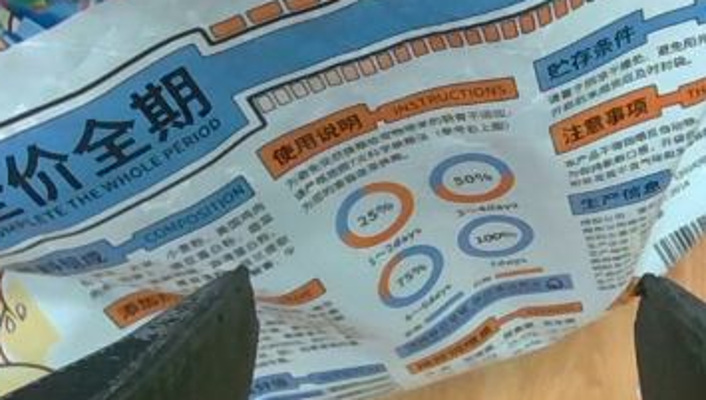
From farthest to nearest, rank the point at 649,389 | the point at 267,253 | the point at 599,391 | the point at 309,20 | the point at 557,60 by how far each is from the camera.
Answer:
the point at 599,391
the point at 267,253
the point at 557,60
the point at 309,20
the point at 649,389

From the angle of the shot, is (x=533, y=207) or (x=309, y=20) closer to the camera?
(x=309, y=20)

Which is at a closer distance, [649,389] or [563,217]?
[649,389]

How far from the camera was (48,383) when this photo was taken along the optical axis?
0.101m

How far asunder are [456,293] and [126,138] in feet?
0.426

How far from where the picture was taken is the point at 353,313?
277 millimetres

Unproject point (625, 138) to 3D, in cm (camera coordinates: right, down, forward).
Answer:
(7.7, -1.7, 23.4)

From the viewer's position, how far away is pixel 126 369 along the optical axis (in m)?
0.102

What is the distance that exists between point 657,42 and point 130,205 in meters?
0.138

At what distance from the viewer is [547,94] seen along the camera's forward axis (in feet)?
0.720

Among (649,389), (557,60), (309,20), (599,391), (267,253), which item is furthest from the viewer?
(599,391)

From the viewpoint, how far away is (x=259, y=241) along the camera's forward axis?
9.57 inches

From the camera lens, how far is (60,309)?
0.845 feet

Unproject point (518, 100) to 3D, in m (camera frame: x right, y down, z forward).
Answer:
(0.043, -0.026, 0.220)

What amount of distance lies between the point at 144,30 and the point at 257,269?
3.41 inches

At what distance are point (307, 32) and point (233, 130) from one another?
0.033m

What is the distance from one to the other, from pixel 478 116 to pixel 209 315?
0.119 m

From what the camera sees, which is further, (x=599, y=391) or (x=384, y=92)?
(x=599, y=391)

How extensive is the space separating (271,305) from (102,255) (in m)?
0.055

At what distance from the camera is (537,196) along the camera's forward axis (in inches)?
9.95

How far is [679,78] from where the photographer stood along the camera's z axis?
22.1 centimetres

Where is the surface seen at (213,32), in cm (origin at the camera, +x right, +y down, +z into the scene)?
(-2.9, -3.6, 18.9)

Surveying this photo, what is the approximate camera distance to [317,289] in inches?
10.37
